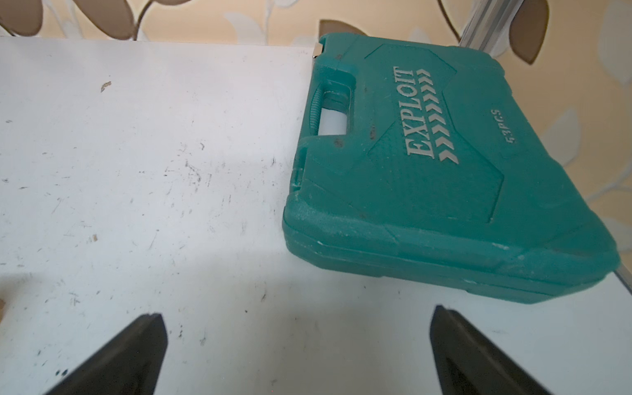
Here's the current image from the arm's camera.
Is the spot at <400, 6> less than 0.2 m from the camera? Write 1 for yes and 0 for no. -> 0
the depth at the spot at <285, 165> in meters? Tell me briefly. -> The estimated depth of the spot at <285, 165> from the camera is 0.255 m.
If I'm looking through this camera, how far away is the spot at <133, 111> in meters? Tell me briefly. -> From the viewpoint of this photo, the spot at <133, 111> is 0.276 m away.
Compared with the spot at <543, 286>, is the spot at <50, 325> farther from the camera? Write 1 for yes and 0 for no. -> 0
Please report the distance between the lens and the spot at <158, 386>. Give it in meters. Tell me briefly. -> The depth of the spot at <158, 386> is 0.148 m.
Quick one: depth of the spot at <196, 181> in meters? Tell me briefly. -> Along the camera's viewing axis, the spot at <196, 181> is 0.231 m out.
